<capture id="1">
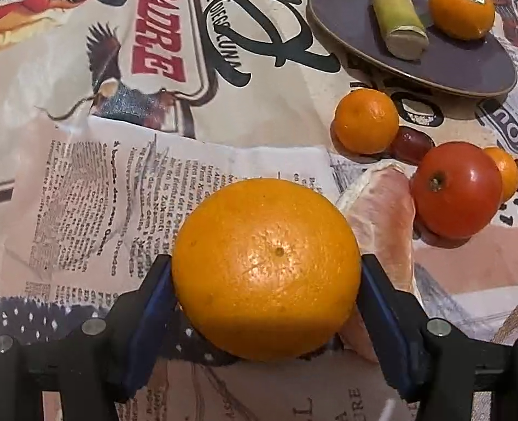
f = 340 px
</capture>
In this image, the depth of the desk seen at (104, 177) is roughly 15.6 centimeters.
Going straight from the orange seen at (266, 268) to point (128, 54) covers 16.9 centimeters.
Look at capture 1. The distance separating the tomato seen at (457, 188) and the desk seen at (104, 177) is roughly 16.9 centimeters.
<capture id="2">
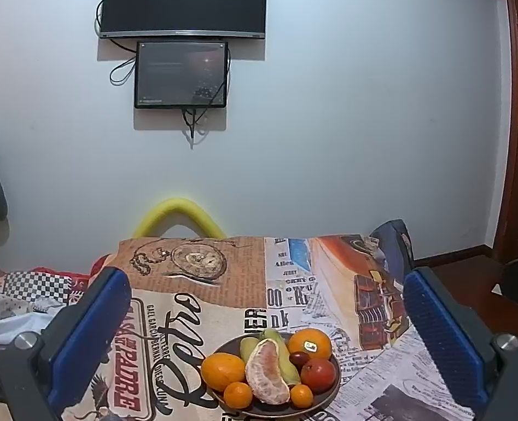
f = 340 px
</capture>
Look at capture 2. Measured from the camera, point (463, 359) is 6.9 centimeters away.
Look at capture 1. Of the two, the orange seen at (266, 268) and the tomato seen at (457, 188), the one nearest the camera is the orange.
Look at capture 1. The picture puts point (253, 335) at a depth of 9.4 centimeters.
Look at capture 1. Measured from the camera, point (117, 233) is 14.2 centimeters away.
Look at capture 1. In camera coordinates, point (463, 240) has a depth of 15.7 centimeters.
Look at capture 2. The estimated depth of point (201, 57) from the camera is 128.7 centimeters.
